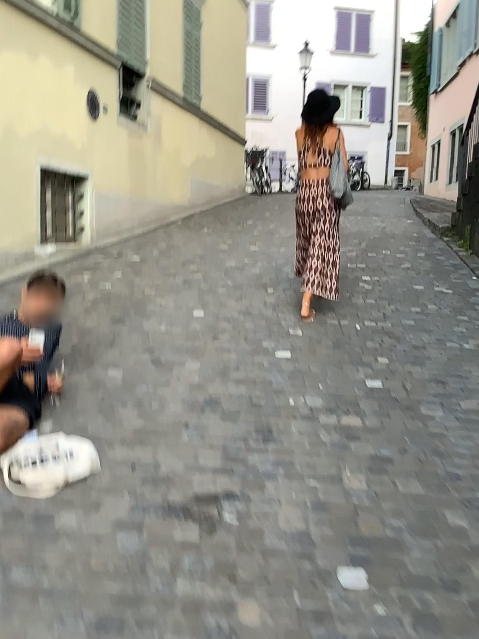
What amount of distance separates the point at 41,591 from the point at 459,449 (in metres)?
1.91

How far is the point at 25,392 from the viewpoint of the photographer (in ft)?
9.29

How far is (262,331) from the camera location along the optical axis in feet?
15.2

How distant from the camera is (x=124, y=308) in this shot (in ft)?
15.7

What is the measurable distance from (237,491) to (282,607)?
2.05ft

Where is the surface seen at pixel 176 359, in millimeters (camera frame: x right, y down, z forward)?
(-378, 242, 4089)

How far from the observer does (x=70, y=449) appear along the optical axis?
278 centimetres

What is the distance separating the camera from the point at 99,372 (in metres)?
3.92

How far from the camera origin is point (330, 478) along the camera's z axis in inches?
109

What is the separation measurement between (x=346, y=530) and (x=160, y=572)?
0.68 m

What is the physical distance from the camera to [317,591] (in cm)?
210

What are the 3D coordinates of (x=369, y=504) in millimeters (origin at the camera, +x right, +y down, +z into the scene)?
(490, 700, 2602)

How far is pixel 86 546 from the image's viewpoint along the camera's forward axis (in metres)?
2.22

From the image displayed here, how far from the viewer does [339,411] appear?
3.48 m

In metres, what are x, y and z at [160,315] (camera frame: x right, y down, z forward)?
(-0.55, -0.03, 4.74)

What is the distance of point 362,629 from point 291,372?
2.13m
